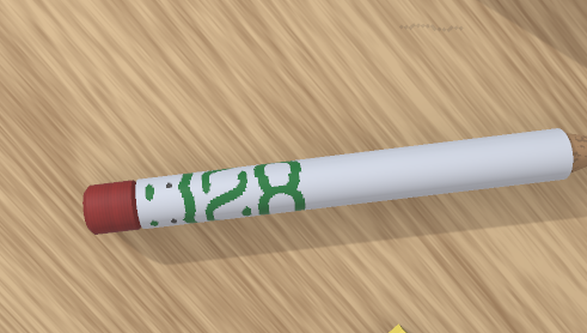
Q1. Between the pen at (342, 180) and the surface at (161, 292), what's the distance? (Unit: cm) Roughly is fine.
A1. 5 cm

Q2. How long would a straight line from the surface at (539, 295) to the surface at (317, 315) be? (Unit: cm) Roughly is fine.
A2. 5 cm

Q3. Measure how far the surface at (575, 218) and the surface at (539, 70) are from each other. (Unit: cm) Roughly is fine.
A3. 3 cm

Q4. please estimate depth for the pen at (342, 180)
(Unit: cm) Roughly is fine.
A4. 13 cm

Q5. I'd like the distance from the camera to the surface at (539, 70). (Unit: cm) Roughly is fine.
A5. 14 cm

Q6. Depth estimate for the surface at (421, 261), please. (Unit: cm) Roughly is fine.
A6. 15 cm

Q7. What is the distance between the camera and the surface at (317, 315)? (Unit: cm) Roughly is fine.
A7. 15 cm

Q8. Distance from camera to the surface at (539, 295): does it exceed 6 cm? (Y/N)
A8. Y

